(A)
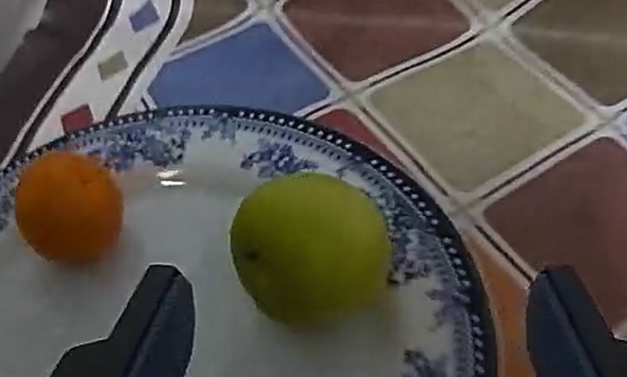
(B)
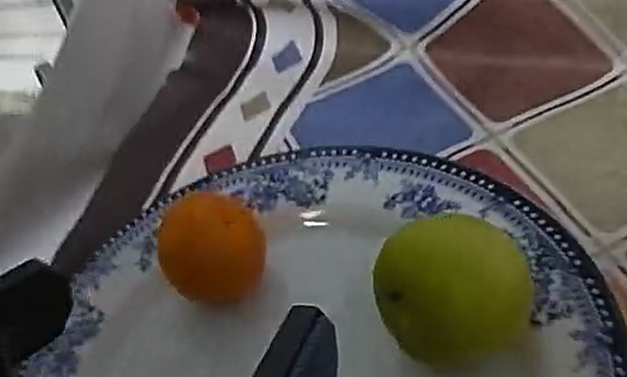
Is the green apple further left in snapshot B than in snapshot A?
no

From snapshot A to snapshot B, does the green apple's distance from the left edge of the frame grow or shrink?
grow

